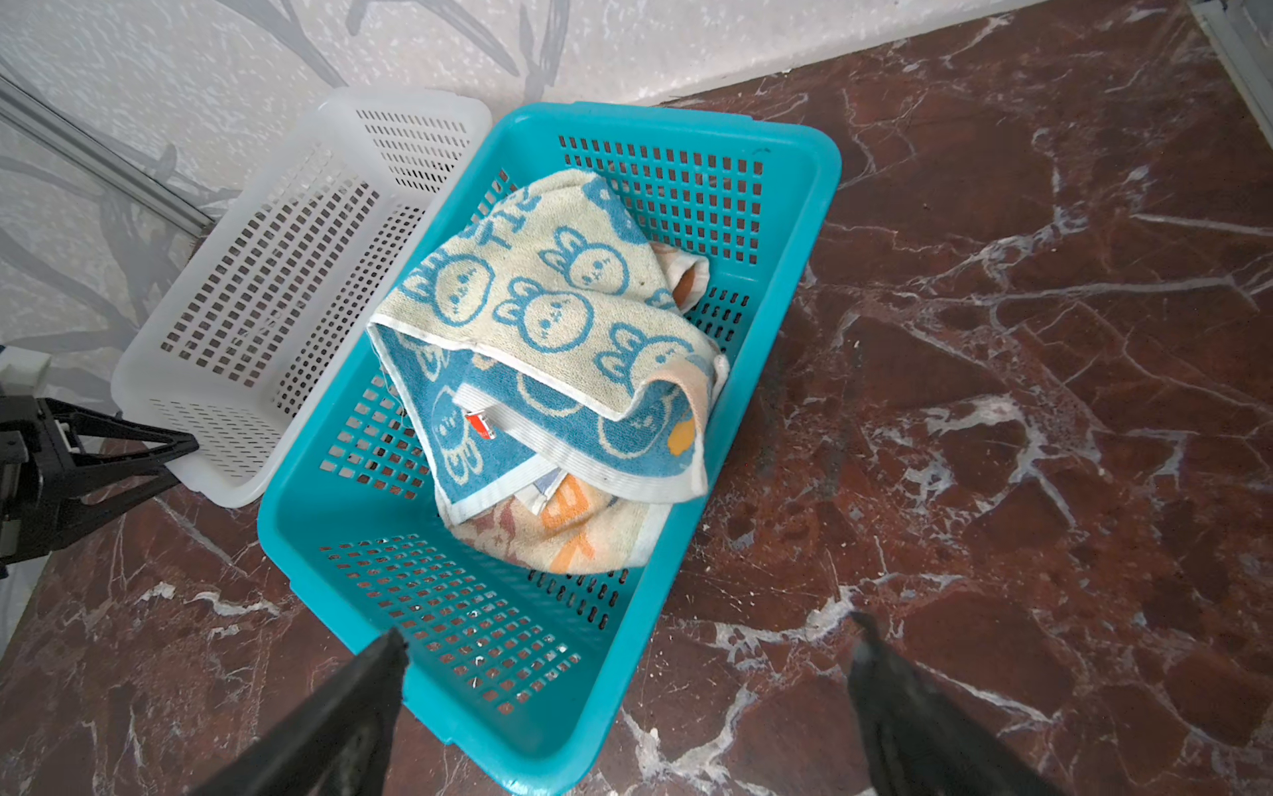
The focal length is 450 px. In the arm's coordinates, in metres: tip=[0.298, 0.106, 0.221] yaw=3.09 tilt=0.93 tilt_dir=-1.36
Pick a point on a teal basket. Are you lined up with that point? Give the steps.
Teal basket: at (524, 645)
Spot straight below the gripper: (729, 627)
Offset right in the picture ≈ -0.106 m
Offset up in the picture ≈ -0.006 m
Picture right, in the arm's axes = (cos(yaw), sin(yaw)) = (cos(3.09), sin(3.09)) = (-0.999, 0.052)
Picture up, in the arm's axes = (-sin(yaw), cos(yaw)) = (-0.052, -0.999)
Move = offset right × picture right + offset up × picture up = -0.106 × (-0.999, 0.052) + (-0.006) × (-0.052, -0.999) = (0.106, 0.000) m
Goal = tip + move = (0.298, 0.106) + (0.106, 0.000) = (0.404, 0.106) m
Length of the move = √(0.106² + 0.000²) = 0.106 m
Lined up (within 0.02 m)? 0.106 ≥ 0.02, so no
